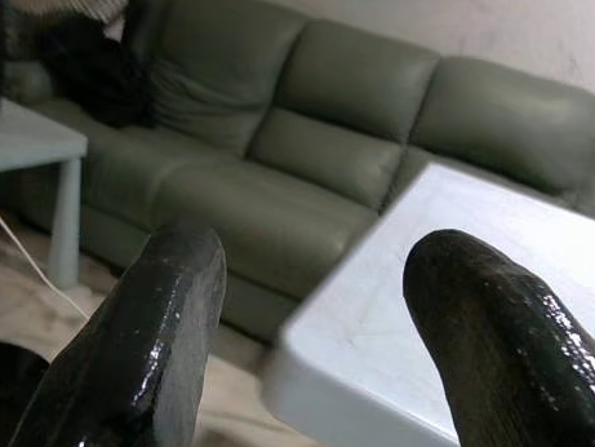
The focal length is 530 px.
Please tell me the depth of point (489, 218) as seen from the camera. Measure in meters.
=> 0.733 m
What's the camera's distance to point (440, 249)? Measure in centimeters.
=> 9.5 cm
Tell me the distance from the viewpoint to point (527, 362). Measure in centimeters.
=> 6.5 cm
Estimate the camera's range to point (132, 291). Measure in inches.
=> 2.8 in
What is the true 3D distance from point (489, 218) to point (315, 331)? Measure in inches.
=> 18.9 in
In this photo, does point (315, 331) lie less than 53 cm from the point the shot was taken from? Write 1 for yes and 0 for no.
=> 1
